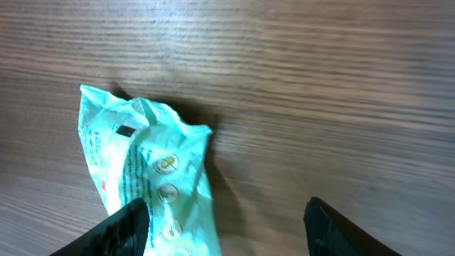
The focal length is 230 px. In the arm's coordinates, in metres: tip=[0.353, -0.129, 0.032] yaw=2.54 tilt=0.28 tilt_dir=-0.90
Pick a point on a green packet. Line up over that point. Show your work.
Green packet: pixel (144, 148)
Spot straight below the gripper: (245, 163)
Offset right in the picture ≈ -0.042 m
Offset up in the picture ≈ 0.019 m
Picture right, in the arm's axes = (cos(yaw), sin(yaw)) = (cos(2.54), sin(2.54)) = (-0.824, 0.566)
Picture up, in the arm's axes = (-sin(yaw), cos(yaw)) = (-0.566, -0.824)
Move = offset right · picture right + offset up · picture up = -0.042 · (-0.824, 0.566) + 0.019 · (-0.566, -0.824) = (0.024, -0.039) m
Goal = tip + move = (0.353, -0.129) + (0.024, -0.039) = (0.377, -0.168) m
Length of the move = √(0.024² + (-0.039)²) = 0.046 m
Lined up to begin with (within 0.02 m)? 0.046 ≥ 0.02, so no
